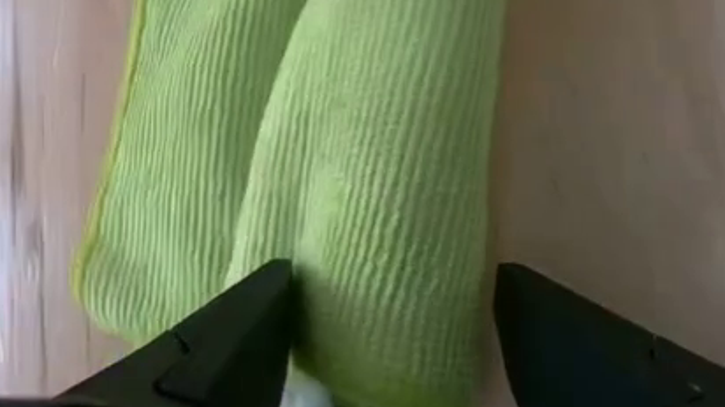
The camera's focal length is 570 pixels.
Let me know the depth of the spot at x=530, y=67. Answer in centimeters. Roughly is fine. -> 13 cm
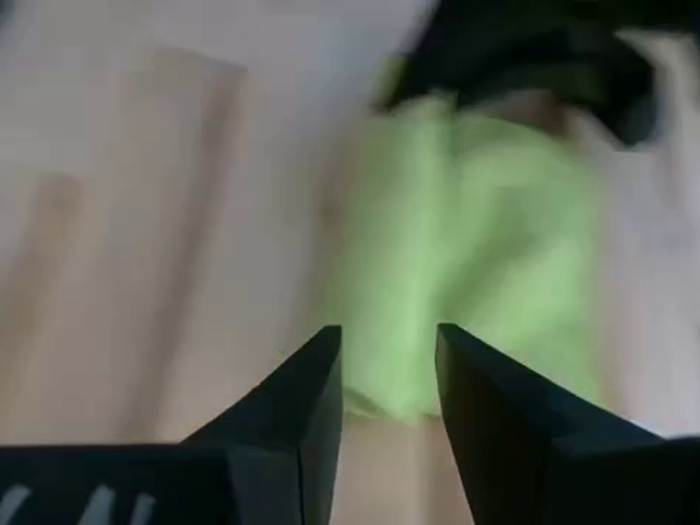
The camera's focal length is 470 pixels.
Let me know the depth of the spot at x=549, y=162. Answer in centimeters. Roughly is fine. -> 23 cm
